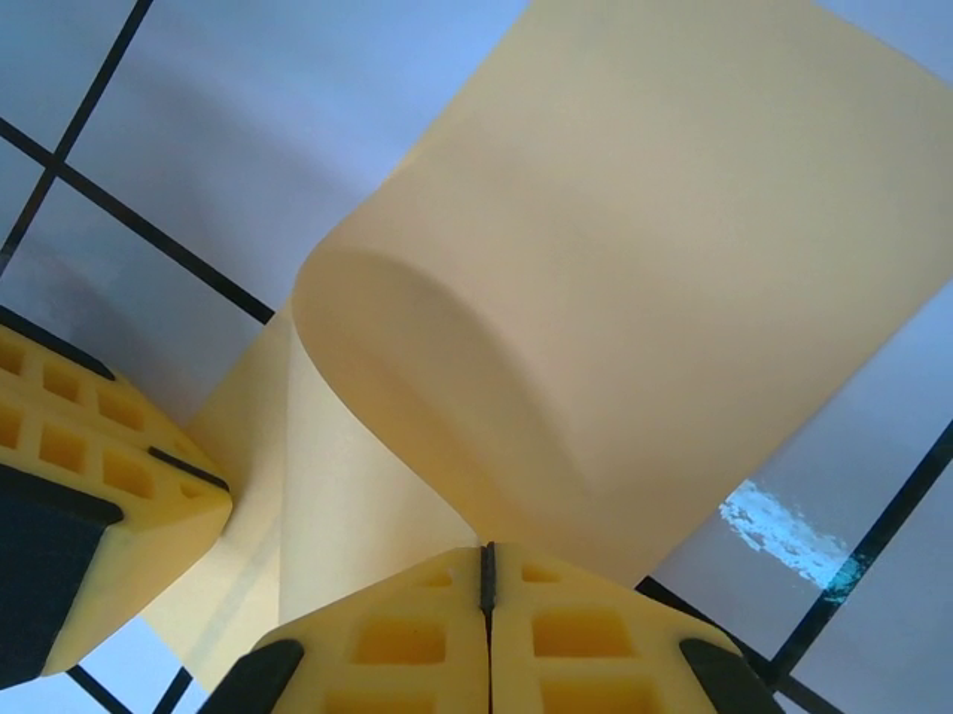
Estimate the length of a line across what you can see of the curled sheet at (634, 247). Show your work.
True span ~ 16.3 cm
Edge pixels: (280, 601), (853, 29)
Span in pixels = sqrt((853 - 280)**2 + (601 - 29)**2) = 810 px
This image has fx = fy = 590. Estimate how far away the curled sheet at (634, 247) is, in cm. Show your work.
Depth = focal length * true span / span in pixels = 590 * 16.3 / 810 = 11.9 cm
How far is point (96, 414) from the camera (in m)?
0.112
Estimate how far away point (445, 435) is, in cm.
12.4
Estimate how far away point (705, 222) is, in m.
0.115
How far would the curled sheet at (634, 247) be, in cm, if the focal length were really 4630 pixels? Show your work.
Depth = focal length * true span / span in pixels = 4630 * 16.3 / 810 = 93.2 cm
